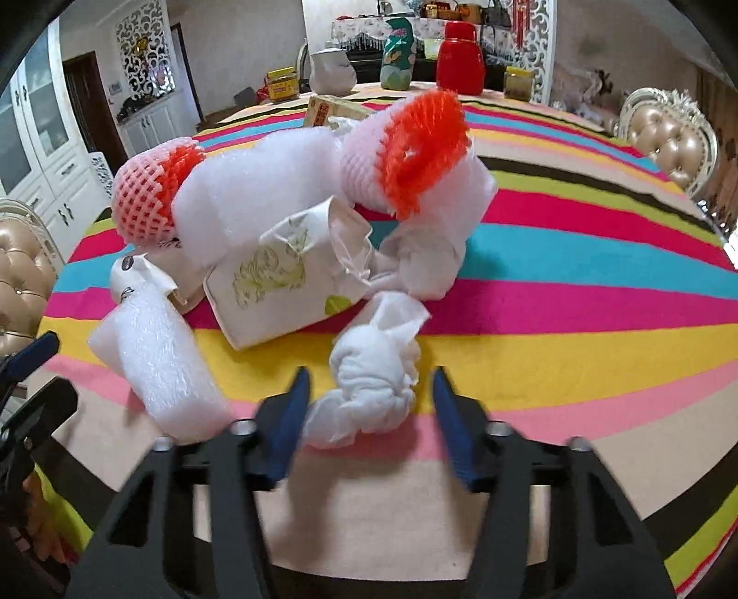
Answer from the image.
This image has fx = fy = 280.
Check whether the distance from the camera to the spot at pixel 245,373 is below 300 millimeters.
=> Yes
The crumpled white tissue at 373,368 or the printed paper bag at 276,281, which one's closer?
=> crumpled white tissue
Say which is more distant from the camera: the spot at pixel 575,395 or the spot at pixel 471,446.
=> spot at pixel 575,395
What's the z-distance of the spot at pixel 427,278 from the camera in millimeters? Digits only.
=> 148
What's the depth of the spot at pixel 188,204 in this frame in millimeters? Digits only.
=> 125
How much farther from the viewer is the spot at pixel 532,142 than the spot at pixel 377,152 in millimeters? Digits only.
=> 218
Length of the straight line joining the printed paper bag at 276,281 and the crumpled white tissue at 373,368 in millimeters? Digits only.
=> 67
